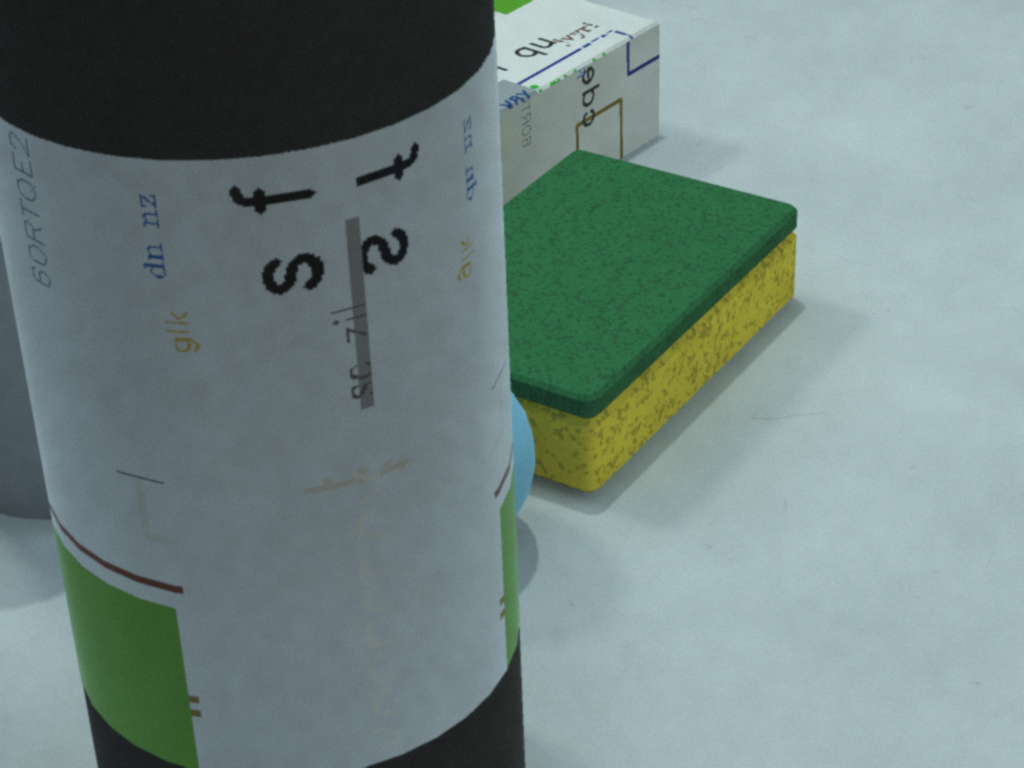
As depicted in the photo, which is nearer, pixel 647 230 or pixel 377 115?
pixel 377 115

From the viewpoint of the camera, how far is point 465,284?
1.069 feet

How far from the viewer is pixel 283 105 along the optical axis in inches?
11.48

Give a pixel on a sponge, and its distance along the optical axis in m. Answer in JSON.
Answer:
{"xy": [630, 302], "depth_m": 0.500}

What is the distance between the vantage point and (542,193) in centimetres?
54.5

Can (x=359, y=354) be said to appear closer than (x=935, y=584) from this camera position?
Yes

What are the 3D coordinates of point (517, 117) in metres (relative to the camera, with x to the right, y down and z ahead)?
(0.001, -0.068, 0.569)

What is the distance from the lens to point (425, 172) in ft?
1.014

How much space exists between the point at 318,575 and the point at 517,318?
17.1cm

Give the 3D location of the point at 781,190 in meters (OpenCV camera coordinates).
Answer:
(0.072, -0.052, 0.596)

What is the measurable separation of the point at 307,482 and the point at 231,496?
0.037ft

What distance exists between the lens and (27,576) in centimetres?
46.6

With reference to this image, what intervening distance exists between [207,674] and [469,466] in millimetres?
52

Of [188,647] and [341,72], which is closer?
[341,72]

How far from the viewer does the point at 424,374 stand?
325mm

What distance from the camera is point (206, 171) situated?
295 mm

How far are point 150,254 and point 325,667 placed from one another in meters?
0.076

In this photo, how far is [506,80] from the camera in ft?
1.895
